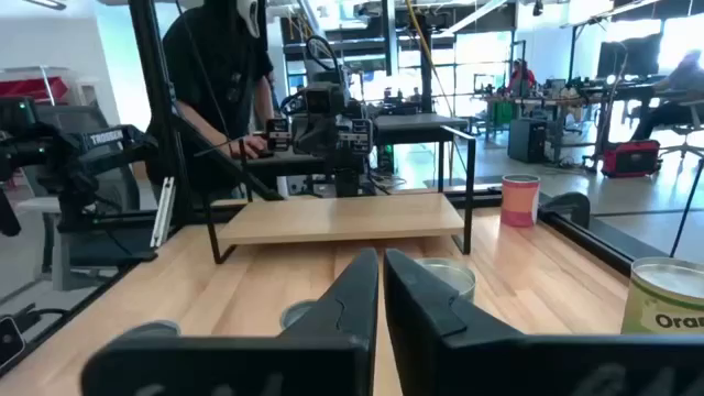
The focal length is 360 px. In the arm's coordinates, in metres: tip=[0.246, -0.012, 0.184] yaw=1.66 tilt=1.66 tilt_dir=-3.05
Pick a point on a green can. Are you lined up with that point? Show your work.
Green can: at (666, 290)
Spot straight below the gripper: below the picture
Gap right in the picture ~ 0.227 m
Gap up in the picture ~ 0.142 m
Picture right, in the arm's axes = (cos(yaw), sin(yaw)) = (cos(1.66), sin(1.66)) = (-0.089, 0.996)
Picture up, in the arm's axes = (-sin(yaw), cos(yaw)) = (-0.996, -0.089)
Move = gap right * picture right + gap up * picture up = 0.227 * (-0.089, 0.996) + 0.142 * (-0.996, -0.089) = (-0.162, 0.213) m
Goal = tip + move = (0.246, -0.012) + (-0.162, 0.213) = (0.084, 0.201) m
Distance to move = sqrt((-0.162)**2 + 0.213**2) = 0.268 m
Lined up (within 0.02 m)? 0.268 >= 0.02, so no
